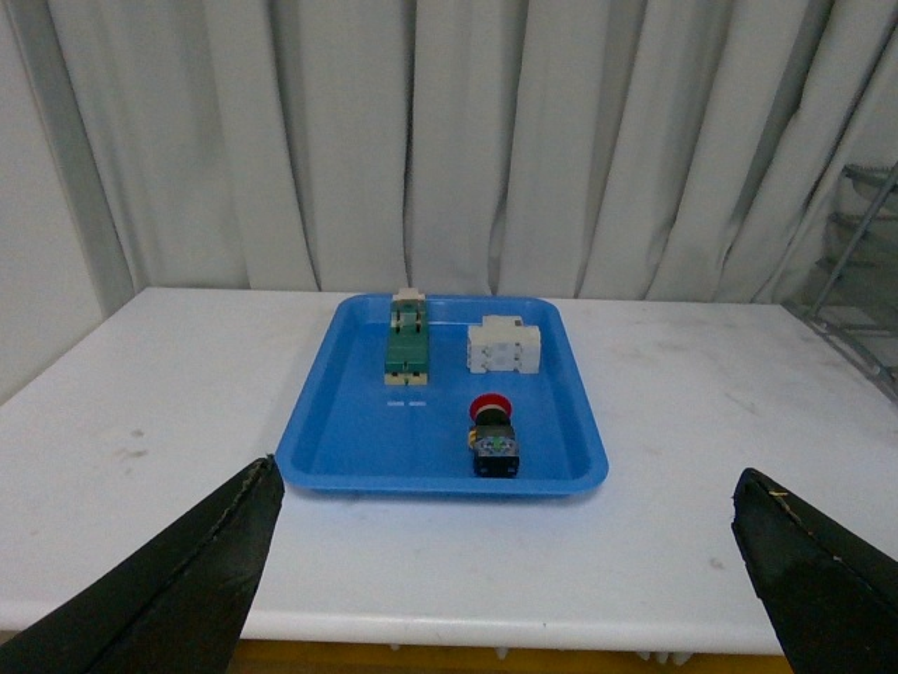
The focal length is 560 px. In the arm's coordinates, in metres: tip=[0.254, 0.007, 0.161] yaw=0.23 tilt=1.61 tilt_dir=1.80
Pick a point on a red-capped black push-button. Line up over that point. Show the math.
Red-capped black push-button: at (491, 434)
Where the gripper would land: below the picture
Gap right in the picture ≈ 0.032 m
Gap up in the picture ≈ 0.291 m
Picture right, in the arm's axes = (cos(yaw), sin(yaw)) = (cos(0.23), sin(0.23)) = (0.974, 0.228)
Picture up, in the arm's axes = (-sin(yaw), cos(yaw)) = (-0.228, 0.974)
Move = gap right * picture right + gap up * picture up = 0.032 * (0.974, 0.228) + 0.291 * (-0.228, 0.974) = (-0.035, 0.291) m
Goal = tip + move = (0.254, 0.007) + (-0.035, 0.291) = (0.219, 0.298) m
Distance to move = sqrt((-0.035)^2 + 0.291^2) = 0.293 m
Lined up before moving (within 0.02 m)? 0.293 >= 0.02, so no
